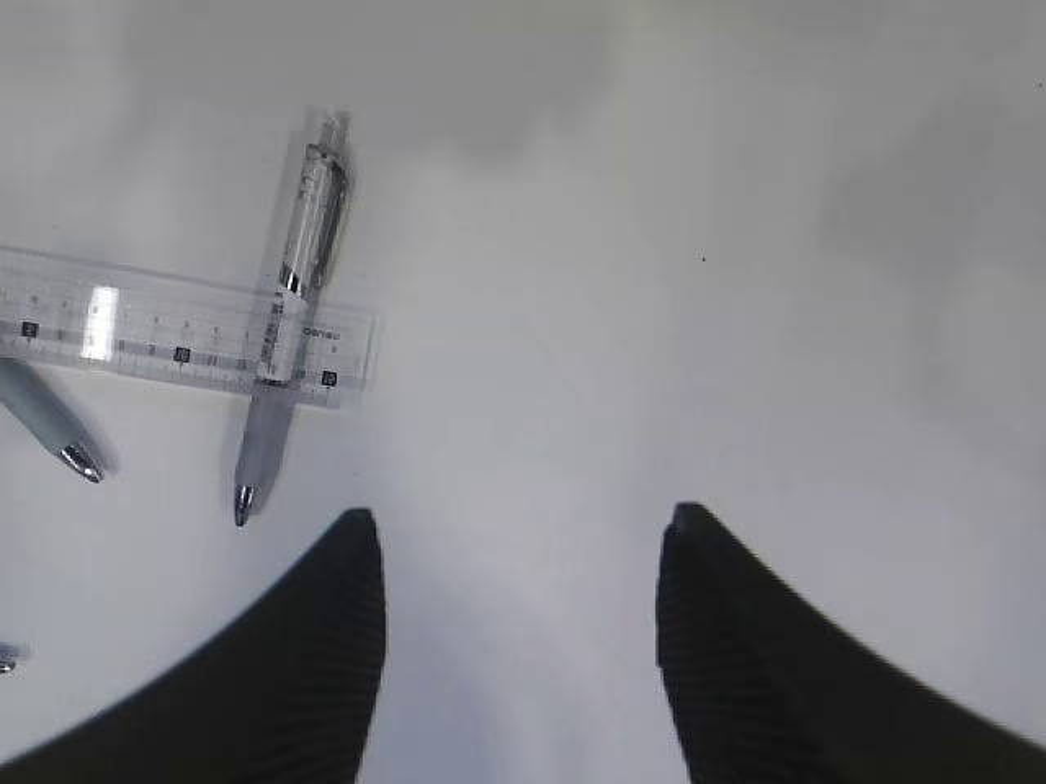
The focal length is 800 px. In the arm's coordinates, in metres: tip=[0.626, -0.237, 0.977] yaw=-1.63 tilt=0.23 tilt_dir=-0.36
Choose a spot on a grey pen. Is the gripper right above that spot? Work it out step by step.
Grey pen: at (26, 396)
Spot straight below the gripper: (475, 327)
Error right in the image ≈ -0.154 m
Error up in the image ≈ -0.020 m
Image right, in the arm's axes = (cos(yaw), sin(yaw)) = (cos(-1.63), sin(-1.63)) = (-0.059, -0.998)
Image up, in the arm's axes = (-sin(yaw), cos(yaw)) = (0.998, -0.059)
Move = error right * image right + error up * image up = -0.154 * (-0.059, -0.998) + (-0.020) * (0.998, -0.059) = (-0.011, 0.155) m
New position = tip + move = (0.626, -0.237) + (-0.011, 0.155) = (0.615, -0.082) m
Distance to move = sqrt((-0.011)^2 + 0.155^2) = 0.155 m
Lined up (within 0.02 m)? 0.155 >= 0.02, so no
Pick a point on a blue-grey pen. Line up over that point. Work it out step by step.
Blue-grey pen: at (324, 180)
Spot straight below the gripper: (475, 327)
Error right in the image ≈ -0.052 m
Error up in the image ≈ 0.053 m
Image right, in the arm's axes = (cos(yaw), sin(yaw)) = (cos(-1.63), sin(-1.63)) = (-0.059, -0.998)
Image up, in the arm's axes = (-sin(yaw), cos(yaw)) = (0.998, -0.059)
Move = error right * image right + error up * image up = -0.052 * (-0.059, -0.998) + 0.053 * (0.998, -0.059) = (0.056, 0.049) m
New position = tip + move = (0.626, -0.237) + (0.056, 0.049) = (0.682, -0.188) m
Distance to move = sqrt(0.056^2 + 0.049^2) = 0.074 m
Already lined up (within 0.02 m)? 0.074 >= 0.02, so no
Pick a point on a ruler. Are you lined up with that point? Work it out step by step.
Ruler: at (133, 322)
Spot straight below the gripper: (475, 327)
Error right in the image ≈ -0.118 m
Error up in the image ≈ 0.004 m
Image right, in the arm's axes = (cos(yaw), sin(yaw)) = (cos(-1.63), sin(-1.63)) = (-0.059, -0.998)
Image up, in the arm's axes = (-sin(yaw), cos(yaw)) = (0.998, -0.059)
Move = error right * image right + error up * image up = -0.118 * (-0.059, -0.998) + 0.004 * (0.998, -0.059) = (0.011, 0.118) m
New position = tip + move = (0.626, -0.237) + (0.011, 0.118) = (0.637, -0.119) m
Distance to move = sqrt(0.011^2 + 0.118^2) = 0.119 m
Lined up (within 0.02 m)? 0.119 >= 0.02, so no
